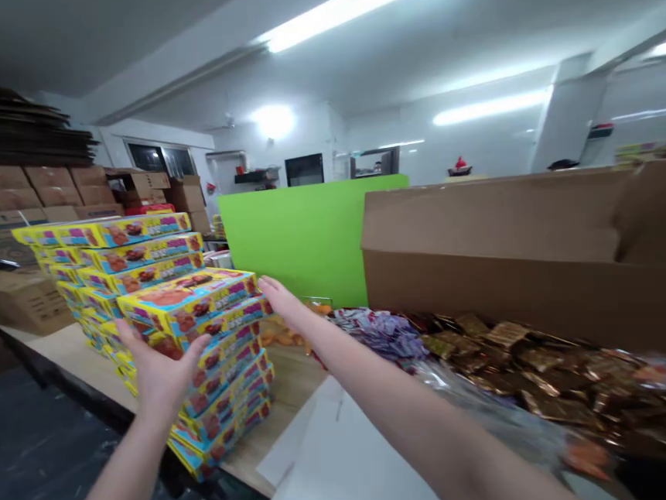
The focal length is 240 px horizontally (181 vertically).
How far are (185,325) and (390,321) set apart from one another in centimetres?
63.7

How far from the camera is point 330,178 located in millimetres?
4309

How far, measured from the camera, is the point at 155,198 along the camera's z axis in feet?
7.280

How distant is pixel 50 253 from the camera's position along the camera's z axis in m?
0.366

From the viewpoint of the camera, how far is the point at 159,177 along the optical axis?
6.957 feet

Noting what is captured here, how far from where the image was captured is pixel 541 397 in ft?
1.947

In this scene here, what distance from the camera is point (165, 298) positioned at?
295 mm

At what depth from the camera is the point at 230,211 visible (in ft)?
2.614

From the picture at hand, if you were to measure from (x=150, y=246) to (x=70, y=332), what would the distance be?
928 mm

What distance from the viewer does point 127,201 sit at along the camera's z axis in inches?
79.04

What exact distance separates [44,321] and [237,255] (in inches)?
34.22

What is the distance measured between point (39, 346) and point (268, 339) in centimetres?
89.5

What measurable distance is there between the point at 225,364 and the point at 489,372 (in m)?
0.585

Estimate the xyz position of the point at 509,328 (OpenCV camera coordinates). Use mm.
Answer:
(382, 243, 706)

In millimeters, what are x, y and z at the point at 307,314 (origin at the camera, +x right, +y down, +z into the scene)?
(-34, 116, 330)

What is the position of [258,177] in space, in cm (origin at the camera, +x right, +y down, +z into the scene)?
(-125.4, -163.5, 403.8)

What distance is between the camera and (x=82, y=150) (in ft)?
5.449
